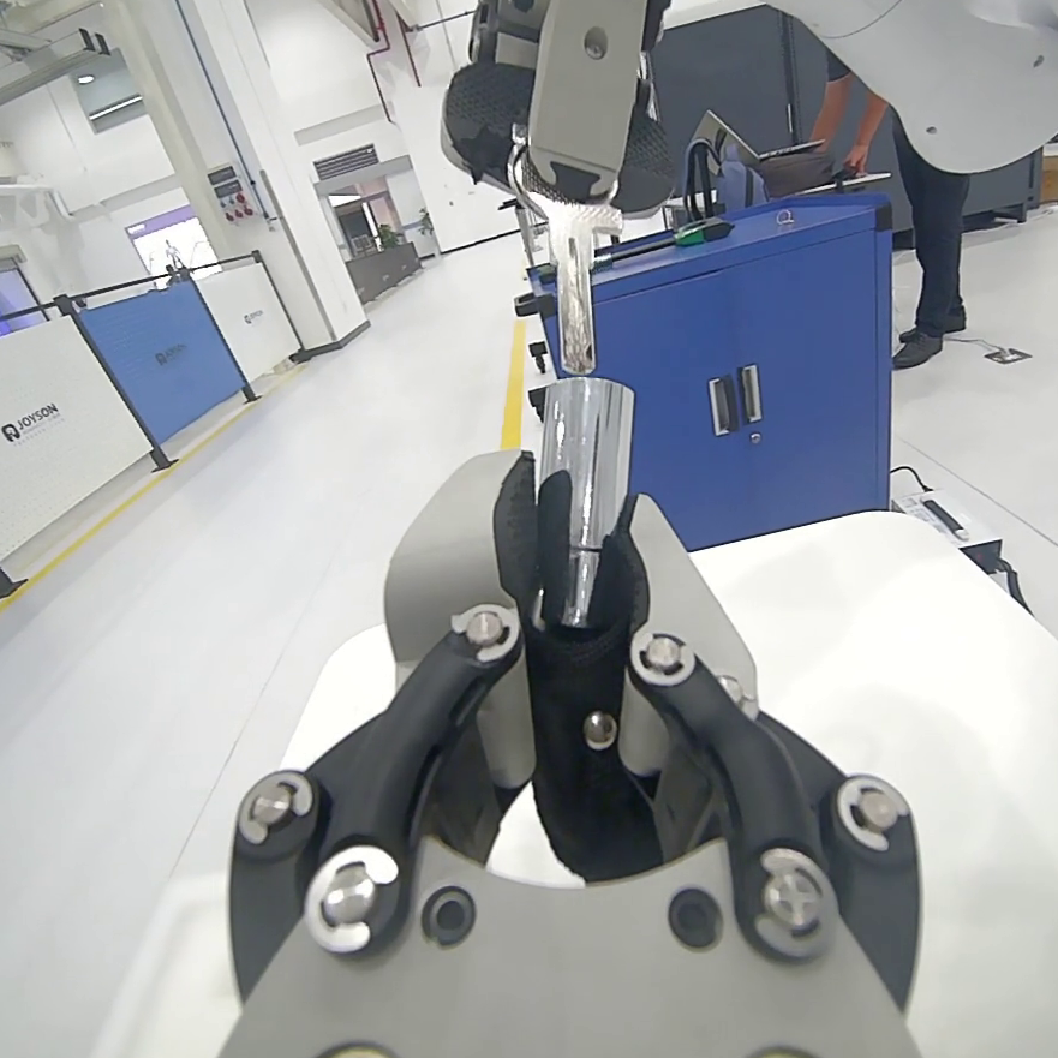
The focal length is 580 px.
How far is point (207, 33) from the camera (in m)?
3.986
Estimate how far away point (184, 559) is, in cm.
244.7
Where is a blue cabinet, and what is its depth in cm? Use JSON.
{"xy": [790, 371], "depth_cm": 107.7}
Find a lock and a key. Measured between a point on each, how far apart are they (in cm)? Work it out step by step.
Lock: at (586, 494), depth ≈ 11.6 cm
Key: at (577, 288), depth ≈ 13.5 cm
Offset in the image plane ≈ 4.9 cm
Depth offset = 13.5 - 11.6 = 1.9 cm
Total distance = √(offset in the image plane² + depth offset²) = √(4.9² + 1.9²) = 5.3 cm
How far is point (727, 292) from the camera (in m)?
0.997
